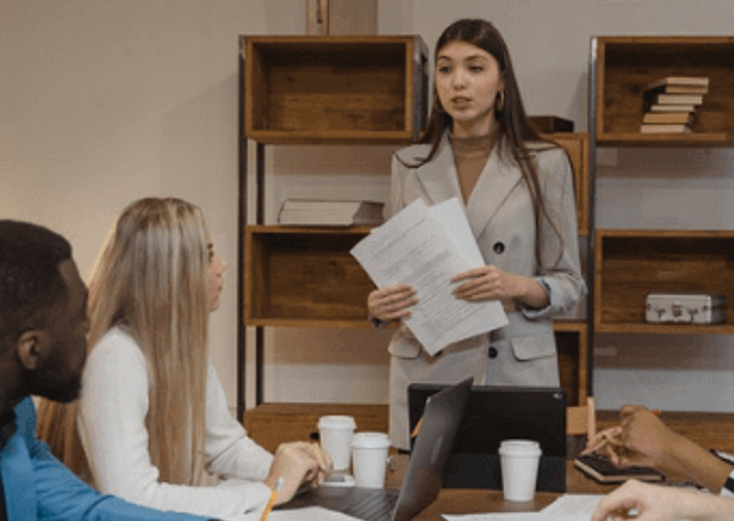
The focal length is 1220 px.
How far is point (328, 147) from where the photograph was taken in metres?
4.56

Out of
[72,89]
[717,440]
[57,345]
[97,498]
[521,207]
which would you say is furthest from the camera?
[72,89]

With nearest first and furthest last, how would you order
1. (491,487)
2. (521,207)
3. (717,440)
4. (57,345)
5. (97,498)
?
1. (57,345)
2. (97,498)
3. (491,487)
4. (521,207)
5. (717,440)

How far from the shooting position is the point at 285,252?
4.47 m

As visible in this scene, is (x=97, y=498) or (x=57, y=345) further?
(x=97, y=498)

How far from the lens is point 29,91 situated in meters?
4.73

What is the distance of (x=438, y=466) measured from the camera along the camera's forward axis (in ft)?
6.53

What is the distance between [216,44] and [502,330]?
7.00 ft

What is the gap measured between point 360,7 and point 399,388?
1.72m

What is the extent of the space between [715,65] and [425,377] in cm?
198

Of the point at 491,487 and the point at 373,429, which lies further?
the point at 373,429

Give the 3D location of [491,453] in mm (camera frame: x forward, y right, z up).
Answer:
(2185, 226, -349)

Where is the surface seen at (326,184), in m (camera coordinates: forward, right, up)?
(4.56, -0.15, 0.28)

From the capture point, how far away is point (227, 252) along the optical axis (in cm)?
467

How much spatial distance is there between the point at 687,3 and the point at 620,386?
1.41 m

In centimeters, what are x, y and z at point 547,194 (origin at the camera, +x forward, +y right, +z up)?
(304, 46, 17)

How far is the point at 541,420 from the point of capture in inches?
86.7

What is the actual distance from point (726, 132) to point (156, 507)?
9.51ft

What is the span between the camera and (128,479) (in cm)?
196

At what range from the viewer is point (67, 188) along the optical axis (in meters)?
4.71

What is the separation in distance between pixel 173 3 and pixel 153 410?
2779 mm

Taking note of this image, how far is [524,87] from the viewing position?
4.43 meters

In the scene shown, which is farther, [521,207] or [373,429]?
[373,429]
